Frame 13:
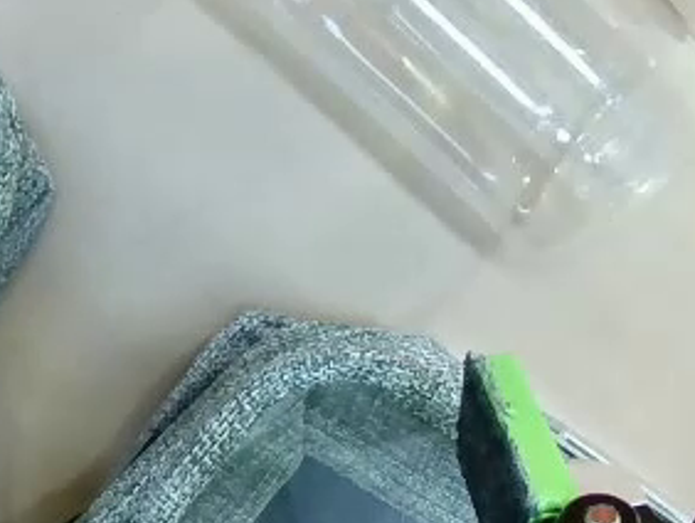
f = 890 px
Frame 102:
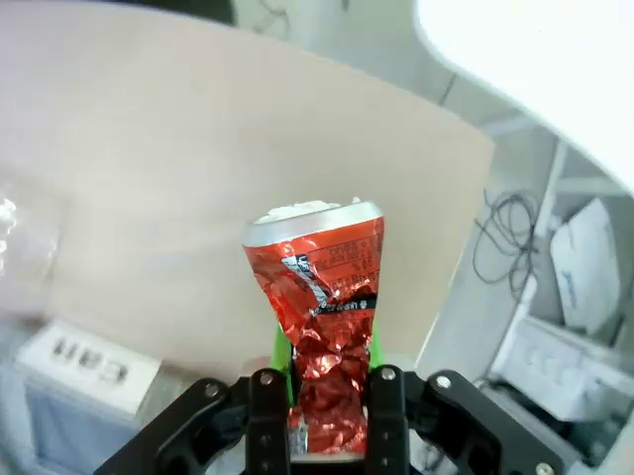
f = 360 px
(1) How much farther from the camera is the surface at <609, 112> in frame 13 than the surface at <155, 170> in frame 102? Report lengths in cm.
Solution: 4.2 cm.
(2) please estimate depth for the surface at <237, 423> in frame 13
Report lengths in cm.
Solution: 17.5 cm.
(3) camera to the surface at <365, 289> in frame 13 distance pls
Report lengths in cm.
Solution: 27.5 cm.
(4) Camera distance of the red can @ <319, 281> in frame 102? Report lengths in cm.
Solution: 10.4 cm.
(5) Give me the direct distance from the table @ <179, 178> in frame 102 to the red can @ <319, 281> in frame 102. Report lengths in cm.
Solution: 20.6 cm.
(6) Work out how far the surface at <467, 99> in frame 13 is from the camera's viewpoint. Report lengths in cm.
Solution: 28.7 cm.
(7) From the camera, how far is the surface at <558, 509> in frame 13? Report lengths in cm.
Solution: 11.1 cm.
